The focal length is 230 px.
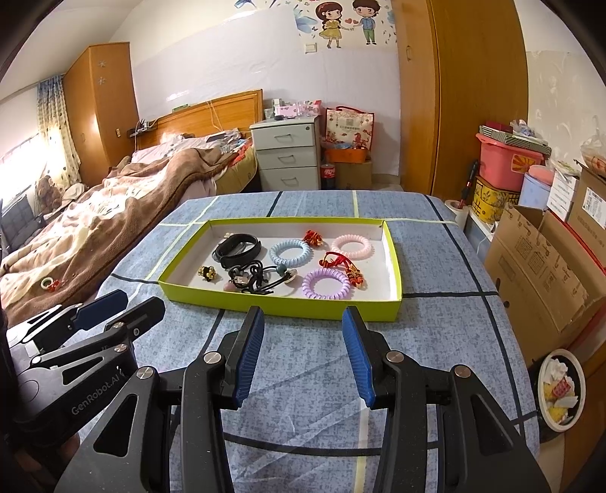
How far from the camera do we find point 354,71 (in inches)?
50.44

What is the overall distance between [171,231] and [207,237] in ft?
0.397

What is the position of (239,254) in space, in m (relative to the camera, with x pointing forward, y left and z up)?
(0.298, 0.081, 0.001)

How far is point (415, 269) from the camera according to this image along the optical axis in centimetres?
26.9

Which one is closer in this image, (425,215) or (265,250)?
(265,250)

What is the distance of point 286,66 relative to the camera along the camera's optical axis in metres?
1.334

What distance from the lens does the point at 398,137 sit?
152.3cm

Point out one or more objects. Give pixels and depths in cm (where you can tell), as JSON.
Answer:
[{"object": "shallow green-walled tray", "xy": [280, 303], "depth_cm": 22.0}, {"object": "gold clip", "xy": [207, 272], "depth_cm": 28.5}, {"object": "blue coil hair tie", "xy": [290, 252]}, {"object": "bin", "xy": [561, 391]}, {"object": "black band", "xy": [238, 245]}]

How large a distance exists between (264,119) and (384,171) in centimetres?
103.5

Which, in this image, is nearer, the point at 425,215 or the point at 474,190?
the point at 425,215

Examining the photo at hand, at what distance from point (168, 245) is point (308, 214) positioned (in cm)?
25.6

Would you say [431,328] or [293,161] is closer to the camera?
[431,328]

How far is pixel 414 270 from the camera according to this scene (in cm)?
26.8

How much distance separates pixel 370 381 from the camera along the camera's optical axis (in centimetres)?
6.9

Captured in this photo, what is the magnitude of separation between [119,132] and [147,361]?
8.070 ft

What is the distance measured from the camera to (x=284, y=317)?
9.20 inches

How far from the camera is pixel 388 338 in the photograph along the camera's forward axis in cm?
20.2

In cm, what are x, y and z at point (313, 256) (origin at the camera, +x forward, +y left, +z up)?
(30.5, -1.6, -0.3)
